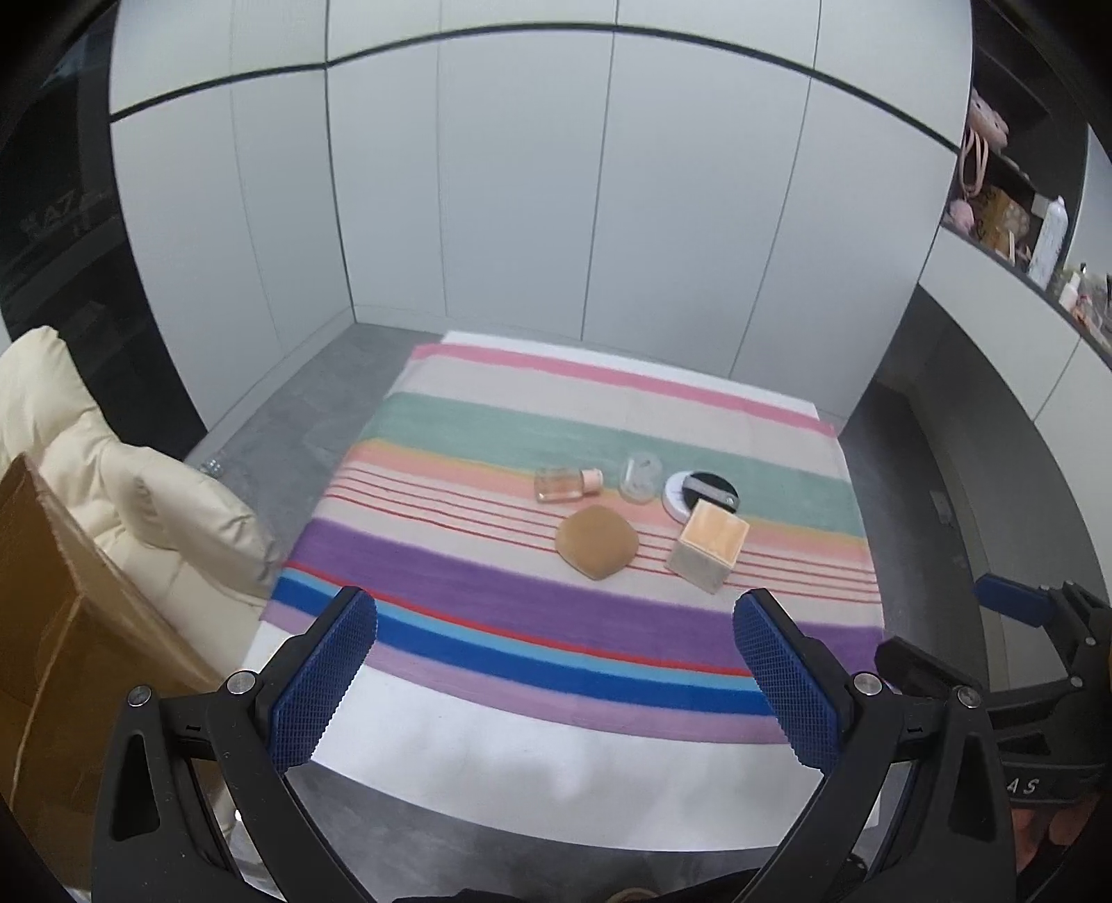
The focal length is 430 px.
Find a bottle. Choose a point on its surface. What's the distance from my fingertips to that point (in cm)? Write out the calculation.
Where the fingertips would meet: at (550, 583), depth ≈ 13.1 cm
Bottle: at (565, 483), depth ≈ 39.2 cm
Ahead = object depth − fingertip depth = 39.2 − 13.1 = 26.1 cm
Right of the fingertips ≈ 1.3 cm
Down from the fingertips ≈ -2.4 cm
Total distance = √(ahead² + right² + down²) = √(26.1² + 1.3² + (-2.4)²) = 26.2 cm
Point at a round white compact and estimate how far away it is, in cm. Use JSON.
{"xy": [675, 498], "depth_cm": 39.2}
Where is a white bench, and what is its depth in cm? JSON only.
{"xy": [487, 758], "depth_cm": 24.6}
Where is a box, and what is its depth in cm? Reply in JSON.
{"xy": [709, 546], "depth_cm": 32.0}
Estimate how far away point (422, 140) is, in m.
0.94
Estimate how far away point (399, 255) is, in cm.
128.3
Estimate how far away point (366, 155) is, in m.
1.01
